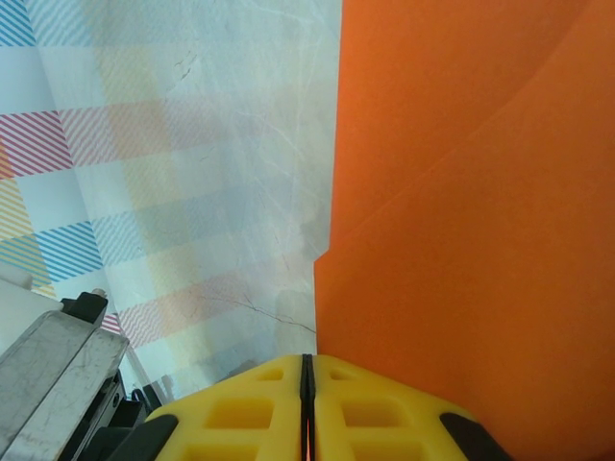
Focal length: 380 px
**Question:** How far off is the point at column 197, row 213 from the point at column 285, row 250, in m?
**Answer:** ~0.063 m

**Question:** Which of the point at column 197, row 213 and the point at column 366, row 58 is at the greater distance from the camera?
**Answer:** the point at column 197, row 213

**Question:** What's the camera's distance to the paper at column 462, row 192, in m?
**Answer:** ~0.053 m

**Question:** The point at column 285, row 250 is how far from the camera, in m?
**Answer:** ~0.100 m

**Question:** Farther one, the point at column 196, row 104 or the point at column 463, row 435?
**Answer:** the point at column 196, row 104

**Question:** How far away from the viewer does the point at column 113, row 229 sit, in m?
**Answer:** ~0.374 m

